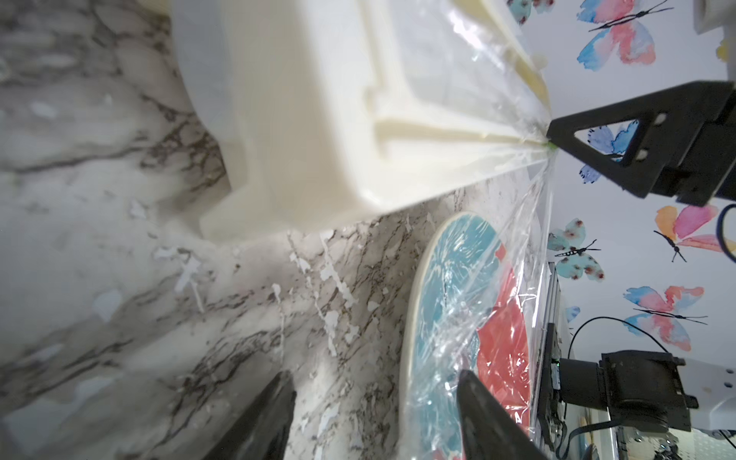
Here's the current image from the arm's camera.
Is point (584,238) or point (232,372) the nearer one?
1) point (584,238) 2) point (232,372)
Answer: 2
Give the depth of point (510,399) relative to the camera.
1) 162 millimeters 2) 231 millimeters 3) 113 millimeters
Answer: 2
Is point (77,234) in front of point (327,270), as seen from the camera?
1) No 2) Yes
Answer: 2
Guess how far point (354,379) is from the lens.
1) 129 millimeters 2) 71 millimeters
Answer: 1
Depth to point (384,343), please.
1) 71 millimeters 2) 149 millimeters 3) 314 millimeters
Answer: 2
